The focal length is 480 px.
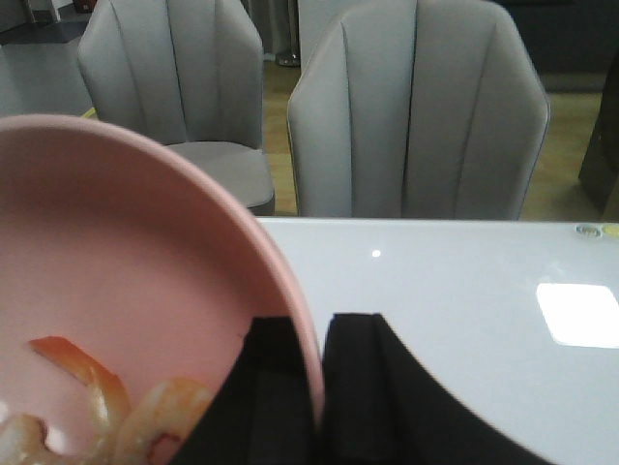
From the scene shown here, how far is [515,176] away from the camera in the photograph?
2.965ft

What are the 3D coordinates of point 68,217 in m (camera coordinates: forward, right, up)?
(0.137, -0.068, 0.001)

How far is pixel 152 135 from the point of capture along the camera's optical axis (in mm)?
1479

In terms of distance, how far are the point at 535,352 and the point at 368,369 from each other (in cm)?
40.2

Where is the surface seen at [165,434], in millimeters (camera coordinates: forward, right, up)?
(134, -39, -59)

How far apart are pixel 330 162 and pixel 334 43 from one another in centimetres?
23.6

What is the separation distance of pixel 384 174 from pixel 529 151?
11.92 inches

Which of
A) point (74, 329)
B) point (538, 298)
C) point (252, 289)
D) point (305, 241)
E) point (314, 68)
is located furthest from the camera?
point (314, 68)

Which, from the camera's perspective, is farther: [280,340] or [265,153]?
[265,153]

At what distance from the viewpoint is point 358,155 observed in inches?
40.94

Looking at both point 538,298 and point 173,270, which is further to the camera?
point 538,298

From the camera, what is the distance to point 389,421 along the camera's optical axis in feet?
0.250

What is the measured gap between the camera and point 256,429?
2.82 inches

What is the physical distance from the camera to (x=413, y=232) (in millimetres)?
580

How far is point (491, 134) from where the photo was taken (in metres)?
0.923

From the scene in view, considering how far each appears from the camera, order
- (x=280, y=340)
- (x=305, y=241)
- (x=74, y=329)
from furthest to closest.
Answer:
1. (x=305, y=241)
2. (x=74, y=329)
3. (x=280, y=340)

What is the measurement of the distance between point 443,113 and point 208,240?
0.933m

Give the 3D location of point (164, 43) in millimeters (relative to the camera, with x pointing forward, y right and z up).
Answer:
(1399, -415, 519)

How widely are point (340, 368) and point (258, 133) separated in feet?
4.588

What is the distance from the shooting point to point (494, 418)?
1.238 feet

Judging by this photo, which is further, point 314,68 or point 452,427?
point 314,68

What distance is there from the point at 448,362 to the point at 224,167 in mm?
1061

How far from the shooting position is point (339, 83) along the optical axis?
968 millimetres
